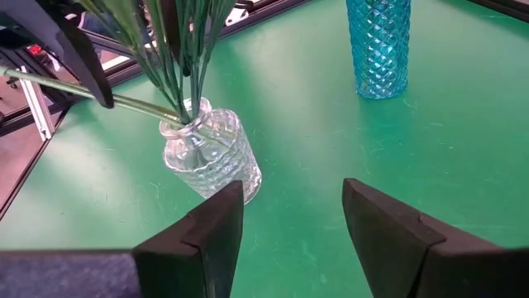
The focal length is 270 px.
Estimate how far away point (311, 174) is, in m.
0.26
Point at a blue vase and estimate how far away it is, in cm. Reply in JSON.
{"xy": [378, 16], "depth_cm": 22.6}
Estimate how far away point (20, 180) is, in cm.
43.9
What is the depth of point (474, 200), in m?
0.19
